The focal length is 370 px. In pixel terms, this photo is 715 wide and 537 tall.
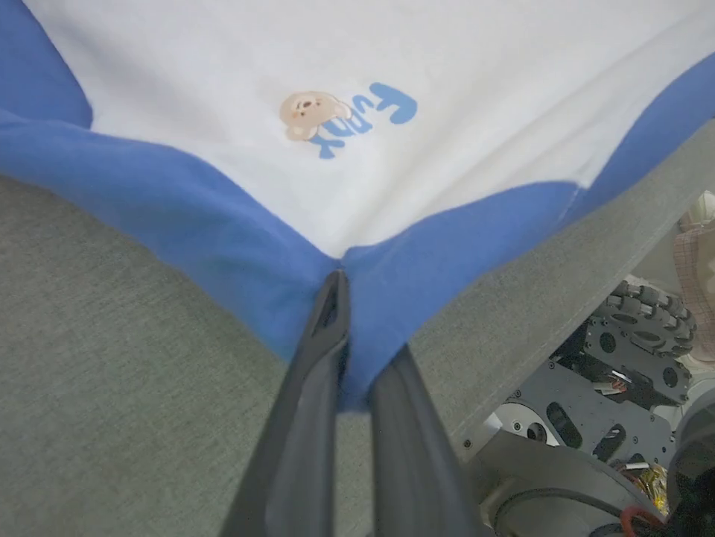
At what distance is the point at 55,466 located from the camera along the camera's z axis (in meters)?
0.128

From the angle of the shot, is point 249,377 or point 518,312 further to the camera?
point 518,312

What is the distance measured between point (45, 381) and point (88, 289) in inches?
1.47

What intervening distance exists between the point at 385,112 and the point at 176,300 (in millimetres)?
134

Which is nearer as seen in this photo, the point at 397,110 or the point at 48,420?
the point at 48,420

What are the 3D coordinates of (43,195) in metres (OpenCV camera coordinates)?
(-0.127, -0.029, 0.137)

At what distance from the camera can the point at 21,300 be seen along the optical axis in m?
0.131

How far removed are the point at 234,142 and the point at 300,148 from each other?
30mm

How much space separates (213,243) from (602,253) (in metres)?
0.229

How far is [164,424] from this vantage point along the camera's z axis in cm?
14.0

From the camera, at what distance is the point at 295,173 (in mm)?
163

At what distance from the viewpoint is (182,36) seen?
0.525ft

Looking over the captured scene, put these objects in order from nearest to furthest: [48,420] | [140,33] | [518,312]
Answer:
[48,420], [140,33], [518,312]

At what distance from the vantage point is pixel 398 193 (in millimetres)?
170

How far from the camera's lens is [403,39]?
0.200 m

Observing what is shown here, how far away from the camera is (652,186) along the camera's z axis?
240 millimetres

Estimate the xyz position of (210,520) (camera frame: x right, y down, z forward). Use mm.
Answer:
(-59, 102, 145)
